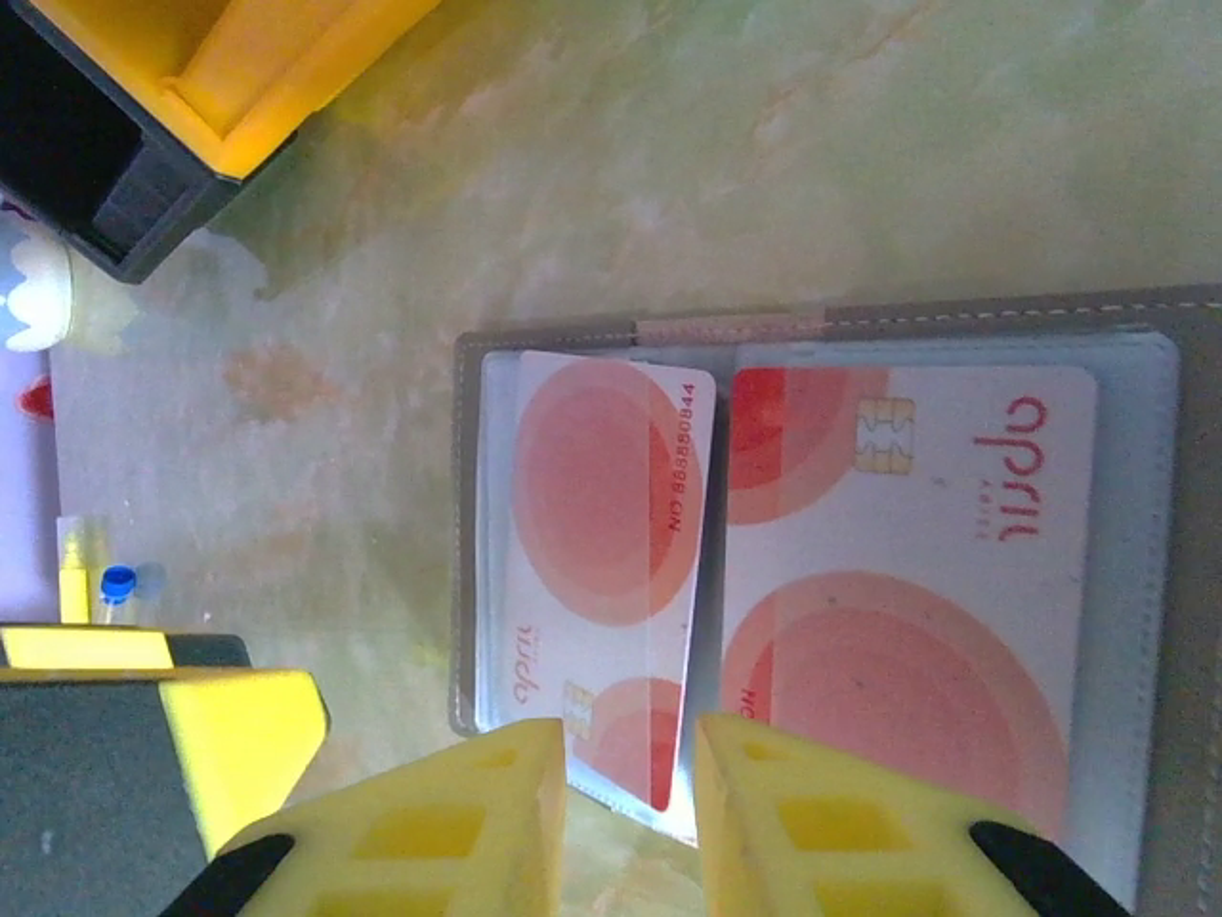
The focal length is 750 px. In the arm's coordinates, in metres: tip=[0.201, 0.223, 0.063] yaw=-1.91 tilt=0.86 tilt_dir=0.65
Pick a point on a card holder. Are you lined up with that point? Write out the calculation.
Card holder: pixel (1152, 583)
Going straight down, the gripper lands at: (804, 677)
Error right in the image ≈ 0.048 m
Error up in the image ≈ 0.020 m
Image right, in the arm's axes = (cos(yaw), sin(yaw)) = (cos(-1.91), sin(-1.91)) = (-0.333, -0.943)
Image up, in the arm's axes = (-sin(yaw), cos(yaw)) = (0.943, -0.333)
Move = error right · image right + error up · image up = 0.048 · (-0.333, -0.943) + 0.020 · (0.943, -0.333) = (0.003, -0.052) m
Goal = tip + move = (0.201, 0.223) + (0.003, -0.052) = (0.204, 0.171) m
Length of the move = √(0.003² + (-0.052)²) = 0.052 m
Lined up (within 0.02 m)? 0.052 ≥ 0.02, so no
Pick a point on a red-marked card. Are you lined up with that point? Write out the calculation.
Red-marked card: pixel (613, 430)
Going straight down, the gripper lands at: (804, 677)
Error right in the image ≈ -0.038 m
Error up in the image ≈ 0.043 m
Image right, in the arm's axes = (cos(yaw), sin(yaw)) = (cos(-1.91), sin(-1.91)) = (-0.333, -0.943)
Image up, in the arm's axes = (-sin(yaw), cos(yaw)) = (0.943, -0.333)
Move = error right · image right + error up · image up = -0.038 · (-0.333, -0.943) + 0.043 · (0.943, -0.333) = (0.053, 0.022) m
Goal = tip + move = (0.201, 0.223) + (0.053, 0.022) = (0.254, 0.245) m
Length of the move = √(0.053² + 0.022²) = 0.057 m
Lined up (within 0.02 m)? 0.057 ≥ 0.02, so no
